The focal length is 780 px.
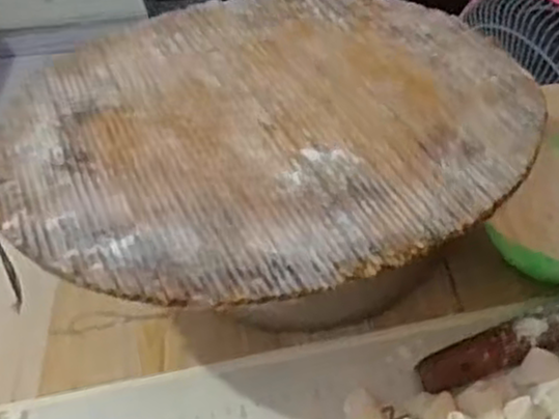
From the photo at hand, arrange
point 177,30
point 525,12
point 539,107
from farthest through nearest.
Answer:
point 525,12 → point 177,30 → point 539,107

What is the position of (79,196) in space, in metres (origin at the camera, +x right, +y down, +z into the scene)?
(-0.116, -0.007, 0.510)

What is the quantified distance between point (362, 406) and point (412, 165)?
15.4cm

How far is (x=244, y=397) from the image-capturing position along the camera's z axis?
0.53 m

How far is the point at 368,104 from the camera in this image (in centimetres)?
53.9

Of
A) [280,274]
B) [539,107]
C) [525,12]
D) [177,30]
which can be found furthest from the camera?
[525,12]

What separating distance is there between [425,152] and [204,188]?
0.450ft

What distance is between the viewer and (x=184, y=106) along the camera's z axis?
572 mm

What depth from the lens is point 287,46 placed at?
2.035 ft

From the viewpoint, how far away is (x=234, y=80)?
589 millimetres

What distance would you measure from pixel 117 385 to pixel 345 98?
24.8 cm

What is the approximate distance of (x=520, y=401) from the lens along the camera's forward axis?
1.502ft

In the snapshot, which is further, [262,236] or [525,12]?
[525,12]

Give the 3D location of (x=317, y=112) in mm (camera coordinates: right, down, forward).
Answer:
(28, -65, 539)

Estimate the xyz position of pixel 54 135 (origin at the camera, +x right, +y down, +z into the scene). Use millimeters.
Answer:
(-145, -49, 570)

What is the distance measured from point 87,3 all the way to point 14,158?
5.156ft

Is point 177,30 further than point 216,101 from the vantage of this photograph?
Yes

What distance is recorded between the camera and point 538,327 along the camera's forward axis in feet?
1.63

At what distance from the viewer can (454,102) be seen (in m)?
0.53

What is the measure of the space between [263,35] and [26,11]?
5.070ft

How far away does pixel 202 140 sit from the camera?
1.759 feet

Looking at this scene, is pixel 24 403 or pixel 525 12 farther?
pixel 525 12

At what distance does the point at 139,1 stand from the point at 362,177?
1.69m
